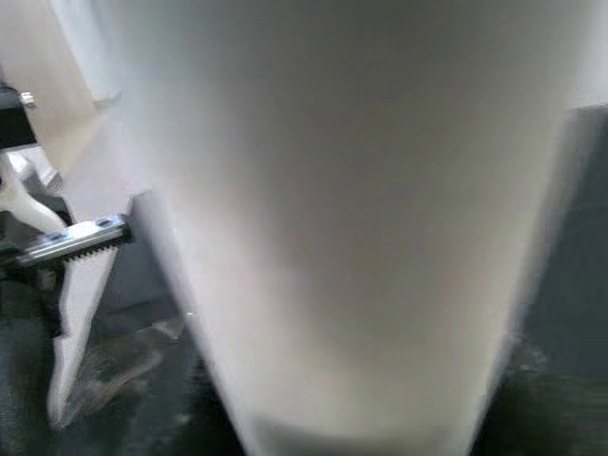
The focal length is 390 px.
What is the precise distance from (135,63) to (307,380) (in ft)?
0.160

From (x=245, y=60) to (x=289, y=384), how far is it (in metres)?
0.048

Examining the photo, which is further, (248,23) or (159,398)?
(159,398)

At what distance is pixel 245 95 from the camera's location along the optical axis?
1.47 inches

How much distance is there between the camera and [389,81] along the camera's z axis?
0.036 meters

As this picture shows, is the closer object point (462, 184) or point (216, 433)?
point (462, 184)

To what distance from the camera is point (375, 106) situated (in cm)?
3.7

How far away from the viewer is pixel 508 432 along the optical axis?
0.216ft

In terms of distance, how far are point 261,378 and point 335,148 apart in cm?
4.1

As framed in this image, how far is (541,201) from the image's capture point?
4.7 cm

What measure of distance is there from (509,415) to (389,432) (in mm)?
21

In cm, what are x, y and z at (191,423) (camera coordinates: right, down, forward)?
(-1.8, 3.2, 6.2)

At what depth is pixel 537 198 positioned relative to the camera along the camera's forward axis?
0.046 metres

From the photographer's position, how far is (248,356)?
59 mm

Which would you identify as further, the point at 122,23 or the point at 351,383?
the point at 351,383

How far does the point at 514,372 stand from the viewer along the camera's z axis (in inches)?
2.68

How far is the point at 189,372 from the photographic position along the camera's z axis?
0.226ft

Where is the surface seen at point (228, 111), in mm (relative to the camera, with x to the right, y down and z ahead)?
(-8, -11, 38)

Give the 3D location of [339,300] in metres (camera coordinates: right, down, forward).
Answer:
(0.005, 0.010, 0.050)
